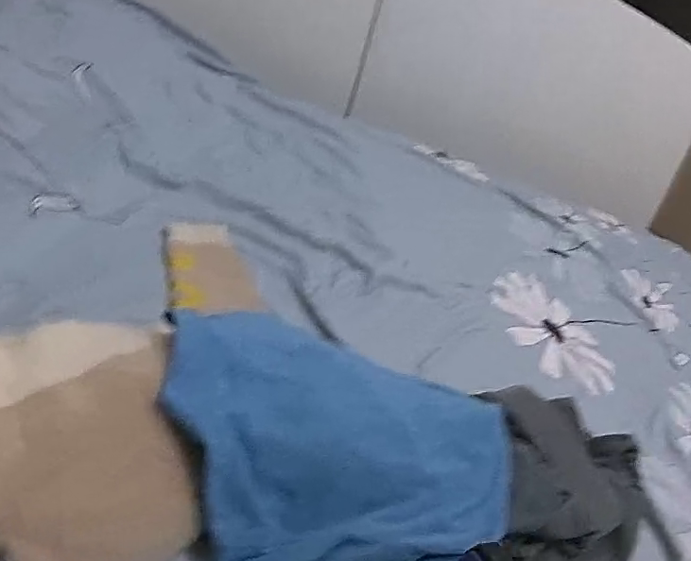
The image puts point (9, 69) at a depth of 65 cm.
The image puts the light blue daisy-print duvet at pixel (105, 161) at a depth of 77 cm.
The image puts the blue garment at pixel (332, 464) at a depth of 40 cm.
